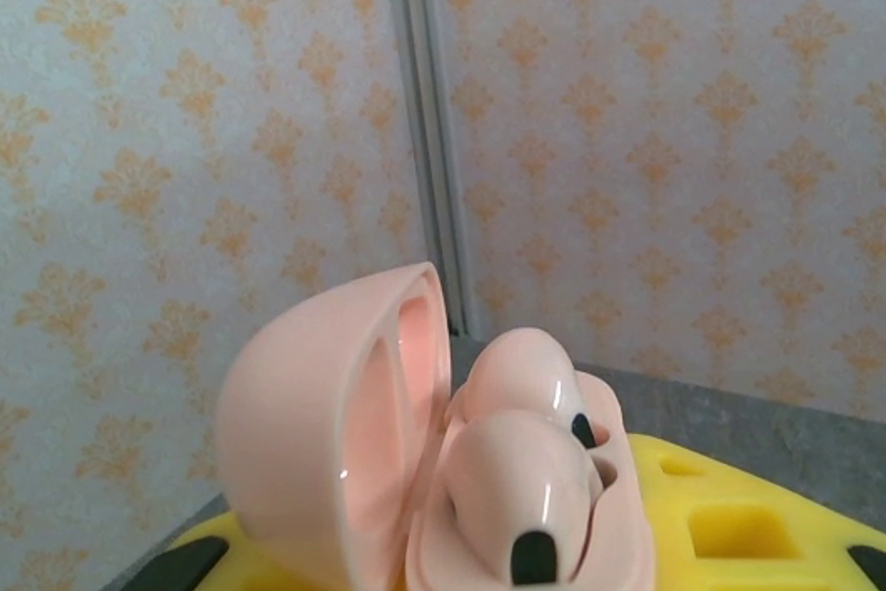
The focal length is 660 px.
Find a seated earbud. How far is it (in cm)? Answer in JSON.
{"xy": [521, 479], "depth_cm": 5.7}
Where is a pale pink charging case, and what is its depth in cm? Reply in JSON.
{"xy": [331, 438], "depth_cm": 5.3}
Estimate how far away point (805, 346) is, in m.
0.673
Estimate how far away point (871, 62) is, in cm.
56.0
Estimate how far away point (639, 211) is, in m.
0.706
